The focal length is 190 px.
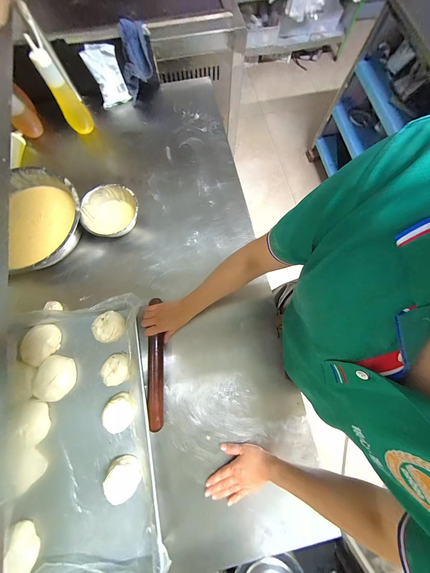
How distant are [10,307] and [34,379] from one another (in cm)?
19.5

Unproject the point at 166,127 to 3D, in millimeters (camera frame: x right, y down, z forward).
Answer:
(-184, -607, 722)

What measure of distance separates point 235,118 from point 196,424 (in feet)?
4.58

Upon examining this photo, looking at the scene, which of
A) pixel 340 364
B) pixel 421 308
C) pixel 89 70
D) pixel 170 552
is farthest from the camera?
pixel 89 70

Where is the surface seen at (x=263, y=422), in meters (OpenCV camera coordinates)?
(0.123, 0.346, 0.484)

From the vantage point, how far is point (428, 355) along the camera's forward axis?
0.16 metres

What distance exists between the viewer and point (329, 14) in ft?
5.07

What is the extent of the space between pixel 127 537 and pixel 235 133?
1.61 meters

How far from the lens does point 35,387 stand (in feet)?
1.59

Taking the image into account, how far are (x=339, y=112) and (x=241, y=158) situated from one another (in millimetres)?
707

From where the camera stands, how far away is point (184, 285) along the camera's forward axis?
559mm

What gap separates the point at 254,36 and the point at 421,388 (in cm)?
269.6

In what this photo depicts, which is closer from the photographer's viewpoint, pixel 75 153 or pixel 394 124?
pixel 75 153

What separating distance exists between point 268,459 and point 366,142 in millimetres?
1789

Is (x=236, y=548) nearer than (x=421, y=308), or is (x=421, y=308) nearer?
(x=421, y=308)

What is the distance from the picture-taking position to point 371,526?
0.28m

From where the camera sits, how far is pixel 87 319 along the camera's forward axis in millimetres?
546

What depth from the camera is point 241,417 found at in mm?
491

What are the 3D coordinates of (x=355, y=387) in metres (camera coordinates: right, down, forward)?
(0.150, 0.107, 0.202)

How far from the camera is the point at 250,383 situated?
51.8cm

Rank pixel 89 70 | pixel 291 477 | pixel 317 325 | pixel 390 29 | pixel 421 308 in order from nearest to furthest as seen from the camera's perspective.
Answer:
pixel 421 308
pixel 317 325
pixel 291 477
pixel 89 70
pixel 390 29

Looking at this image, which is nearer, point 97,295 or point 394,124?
point 97,295

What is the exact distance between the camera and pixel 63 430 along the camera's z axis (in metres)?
0.48
